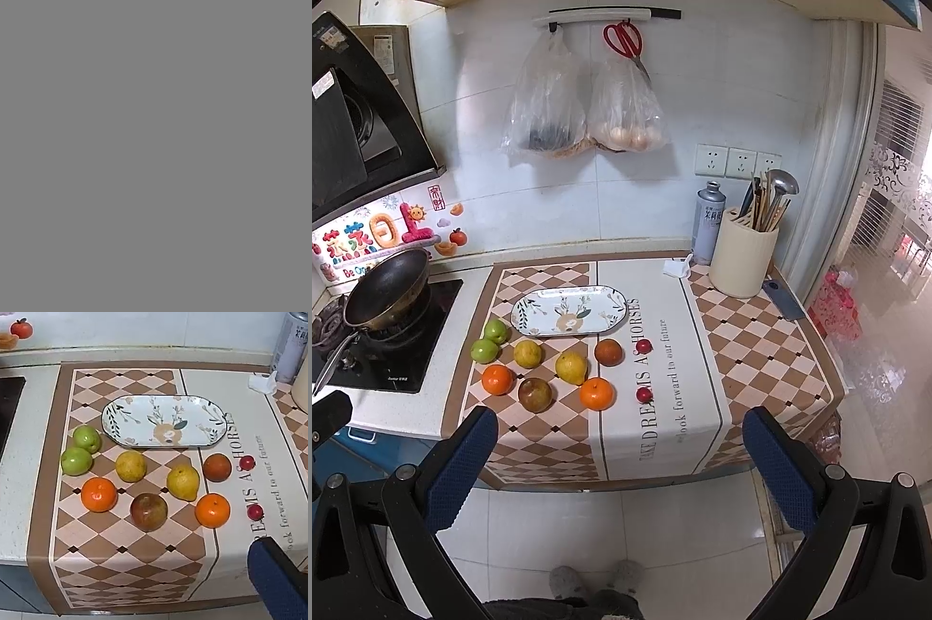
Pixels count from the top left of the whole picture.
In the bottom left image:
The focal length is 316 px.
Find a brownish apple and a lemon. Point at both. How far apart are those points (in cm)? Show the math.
Brownish apple: at (148, 510), depth ~ 50.6 cm
Lemon: at (183, 482), depth ~ 54.8 cm
Offset in the image plane ~ 7.7 cm
Depth offset = 54.8 - 50.6 = 4.2 cm
Distance = sqrt(offset in the image plane**2 + depth offset**2) = sqrt(7.7**2 + 4.2**2) = 8.8 cm
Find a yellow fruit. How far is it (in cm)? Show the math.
Pixel: (130, 466)
Edges: (115, 467), (147, 467)
Span in pixels = 147 - 115 = 32 px
Physical span ~ 5.9 cm
Depth = focal length * physical span / span in pixels = 316 * 5.9 / 32 = 58.3 cm
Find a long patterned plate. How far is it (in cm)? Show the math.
Pixel: (164, 422)
Edges: (101, 420), (229, 422)
Span in pixels = sqrt((229 - 101)**2 + (422 - 420)**2) = 128 px
Physical span ~ 28.6 cm
Depth = focal length * physical span / span in pixels = 316 * 28.6 / 128 = 70.6 cm
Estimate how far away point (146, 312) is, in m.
0.76
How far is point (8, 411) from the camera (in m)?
0.73
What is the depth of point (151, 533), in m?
0.54
